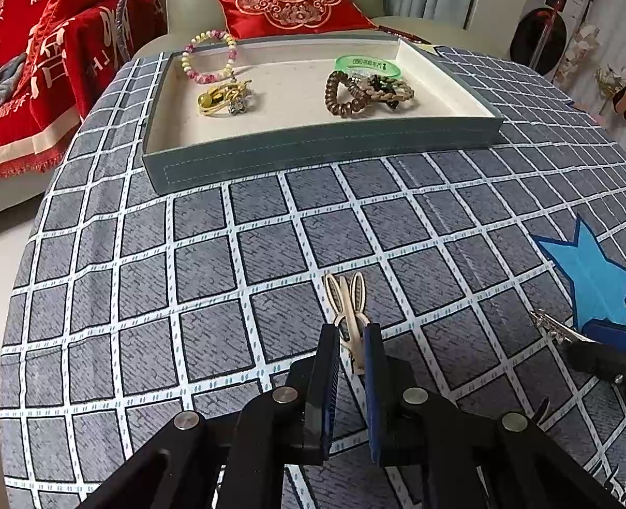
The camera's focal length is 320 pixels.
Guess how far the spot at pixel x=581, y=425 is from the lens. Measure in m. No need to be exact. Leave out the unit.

0.11

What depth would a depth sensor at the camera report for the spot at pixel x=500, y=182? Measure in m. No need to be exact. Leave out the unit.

0.23

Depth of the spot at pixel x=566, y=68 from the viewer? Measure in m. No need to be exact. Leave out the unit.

1.29

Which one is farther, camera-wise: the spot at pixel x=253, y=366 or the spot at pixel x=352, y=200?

spot at pixel x=352, y=200

